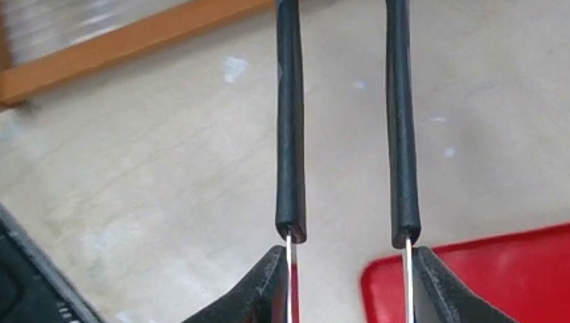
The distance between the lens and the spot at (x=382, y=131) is 14.0in.
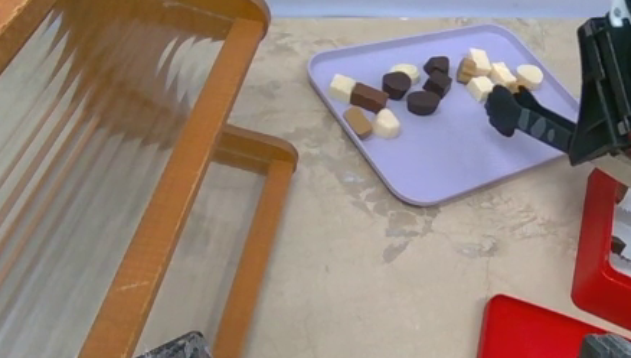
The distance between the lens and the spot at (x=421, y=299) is 20.6in.
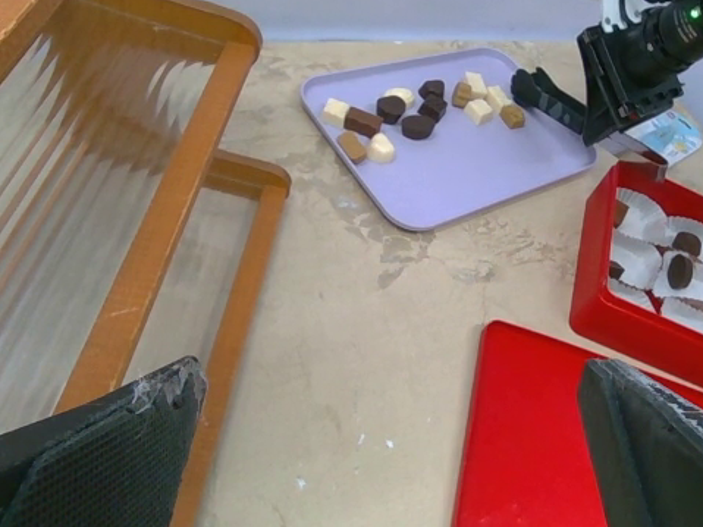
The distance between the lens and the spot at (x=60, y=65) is 19.2in.
